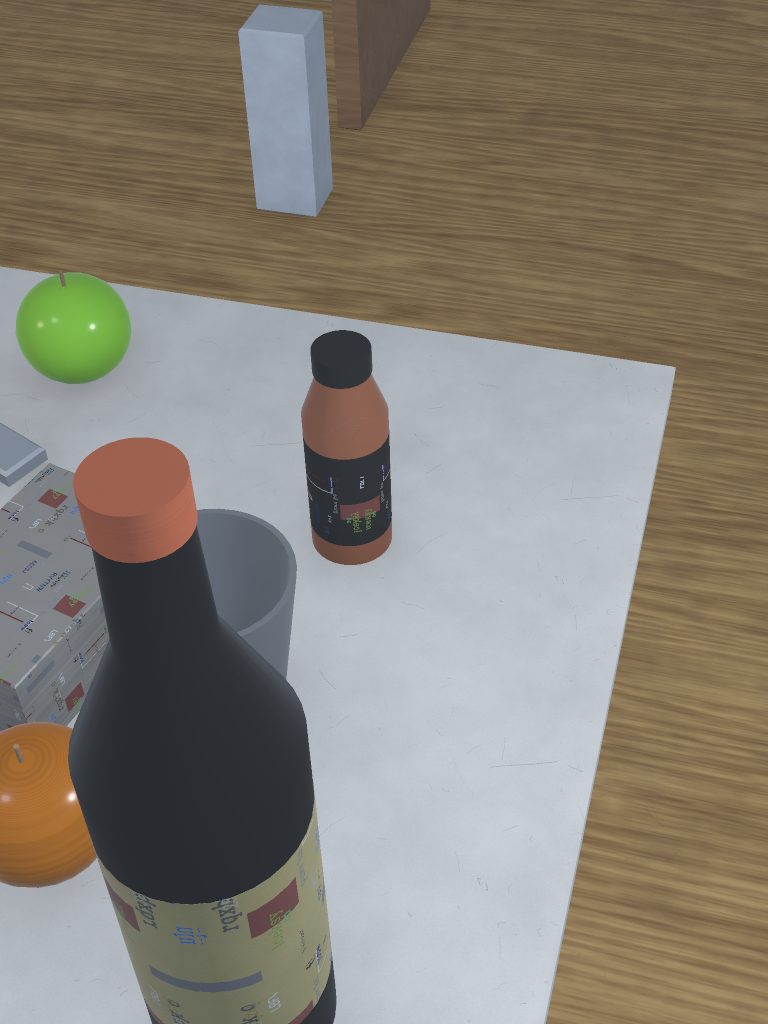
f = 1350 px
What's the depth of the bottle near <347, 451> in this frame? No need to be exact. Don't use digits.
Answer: Sixty-eight centimetres.
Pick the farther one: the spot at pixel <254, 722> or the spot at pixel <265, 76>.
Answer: The spot at pixel <265, 76>.
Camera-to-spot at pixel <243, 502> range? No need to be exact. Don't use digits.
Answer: Seventy-seven centimetres.
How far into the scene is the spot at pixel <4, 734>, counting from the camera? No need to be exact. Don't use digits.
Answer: Fifty-nine centimetres.
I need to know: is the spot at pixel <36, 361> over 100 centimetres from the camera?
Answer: No.
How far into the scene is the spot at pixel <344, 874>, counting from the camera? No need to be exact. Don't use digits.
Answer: Sixty centimetres.
